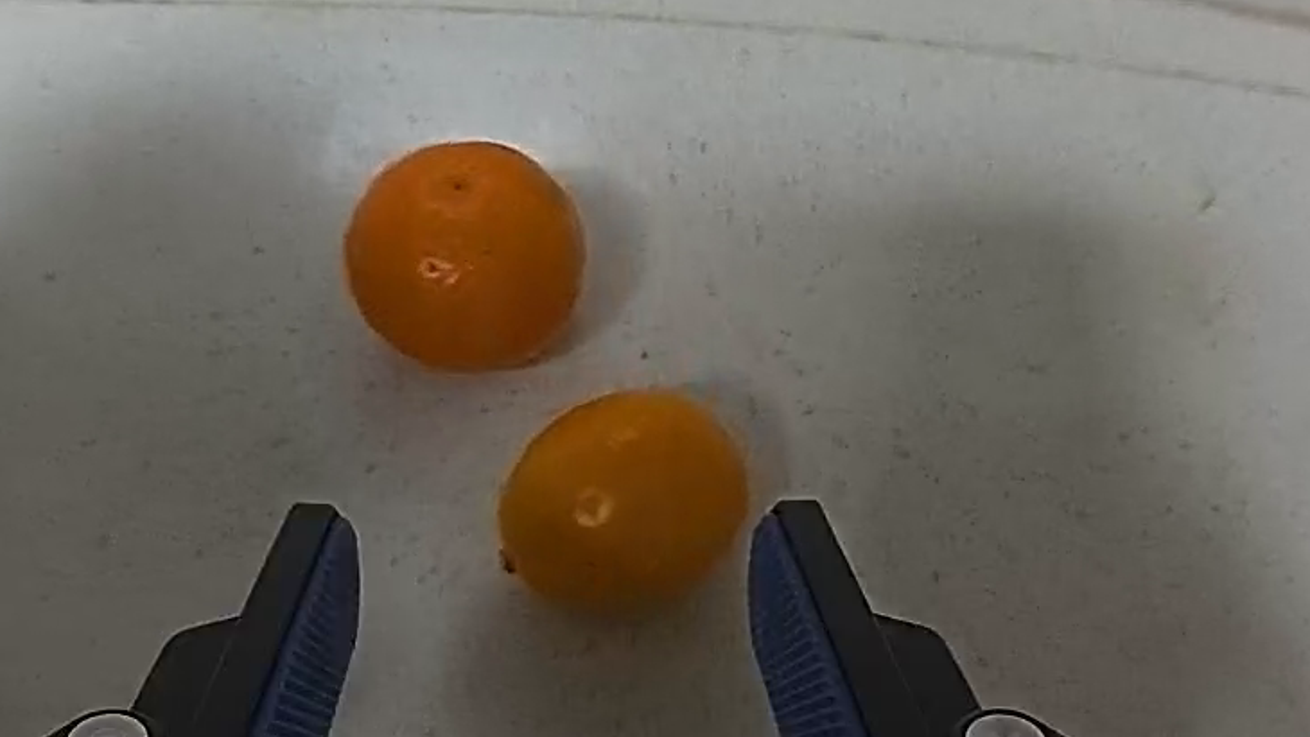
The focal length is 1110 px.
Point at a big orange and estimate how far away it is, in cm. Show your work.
Location: (462, 241)
Edges: (345, 256), (584, 256)
Size in pixels = 584 - 345 = 239 px
Physical size ~ 4.0 cm
Distance from the camera = focal length * physical size / size in pixels = 1110 * 4.0 / 239 = 18.6 cm
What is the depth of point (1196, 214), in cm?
21.1
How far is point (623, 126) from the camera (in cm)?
23.1
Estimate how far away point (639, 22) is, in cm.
25.1
